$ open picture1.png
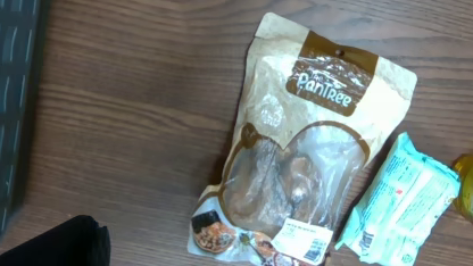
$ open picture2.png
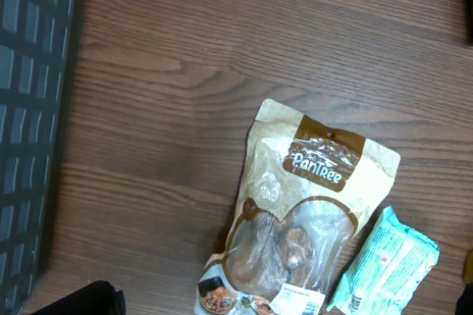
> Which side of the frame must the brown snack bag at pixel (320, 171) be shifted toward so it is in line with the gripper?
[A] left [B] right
A
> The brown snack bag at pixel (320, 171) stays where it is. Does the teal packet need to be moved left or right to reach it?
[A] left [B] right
A
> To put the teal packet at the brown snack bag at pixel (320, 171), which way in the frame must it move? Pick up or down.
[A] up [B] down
A
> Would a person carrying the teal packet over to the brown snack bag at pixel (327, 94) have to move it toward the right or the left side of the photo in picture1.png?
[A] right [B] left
B
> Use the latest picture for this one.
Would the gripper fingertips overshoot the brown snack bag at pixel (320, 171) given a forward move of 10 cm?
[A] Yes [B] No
B
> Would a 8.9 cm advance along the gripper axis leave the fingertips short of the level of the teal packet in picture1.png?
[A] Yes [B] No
A
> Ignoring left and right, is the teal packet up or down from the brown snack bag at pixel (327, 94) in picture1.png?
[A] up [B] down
B
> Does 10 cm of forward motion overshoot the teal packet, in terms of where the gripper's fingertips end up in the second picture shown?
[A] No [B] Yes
A
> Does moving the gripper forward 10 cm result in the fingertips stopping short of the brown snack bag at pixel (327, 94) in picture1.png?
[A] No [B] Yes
B
